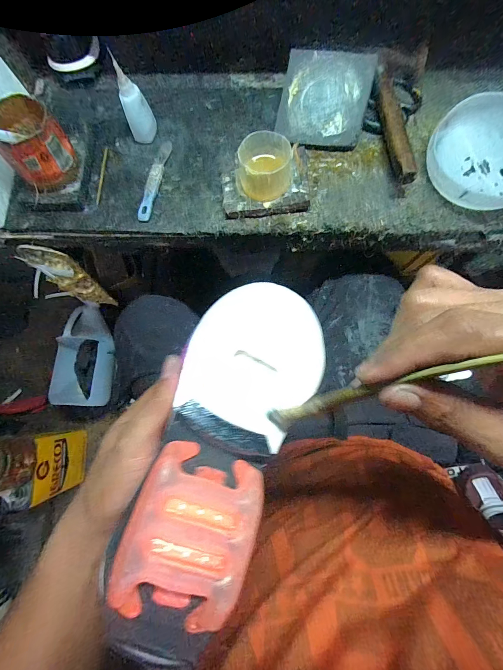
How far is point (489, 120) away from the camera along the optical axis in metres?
0.41

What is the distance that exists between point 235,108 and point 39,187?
1.006 ft

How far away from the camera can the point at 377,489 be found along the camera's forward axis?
0.29m

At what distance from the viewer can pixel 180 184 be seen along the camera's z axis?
44.5 centimetres

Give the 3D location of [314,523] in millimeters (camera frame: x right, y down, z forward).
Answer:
(56, 169, 273)

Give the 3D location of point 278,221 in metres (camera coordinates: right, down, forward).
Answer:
(0.037, -0.157, 0.421)

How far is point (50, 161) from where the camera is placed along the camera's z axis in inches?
15.58

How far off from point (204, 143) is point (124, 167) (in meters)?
0.12

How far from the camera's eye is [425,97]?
441 mm

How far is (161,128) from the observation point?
0.47 m

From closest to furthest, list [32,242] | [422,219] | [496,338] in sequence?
[496,338]
[422,219]
[32,242]

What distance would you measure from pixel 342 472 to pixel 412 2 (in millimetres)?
563

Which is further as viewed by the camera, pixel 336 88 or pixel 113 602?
pixel 336 88

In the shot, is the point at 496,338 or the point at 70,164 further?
the point at 70,164

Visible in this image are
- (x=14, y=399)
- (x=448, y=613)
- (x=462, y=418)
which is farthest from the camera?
(x=14, y=399)

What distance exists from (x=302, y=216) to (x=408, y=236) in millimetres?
149

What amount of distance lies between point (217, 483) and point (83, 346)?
2.765ft

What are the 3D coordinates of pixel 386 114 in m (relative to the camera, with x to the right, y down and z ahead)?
(0.179, -0.292, 0.404)

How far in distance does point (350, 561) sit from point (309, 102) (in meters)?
0.54

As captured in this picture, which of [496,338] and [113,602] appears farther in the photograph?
[113,602]

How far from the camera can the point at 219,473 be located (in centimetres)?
19.0

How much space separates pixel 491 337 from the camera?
0.12 m

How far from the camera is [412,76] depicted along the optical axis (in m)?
0.43
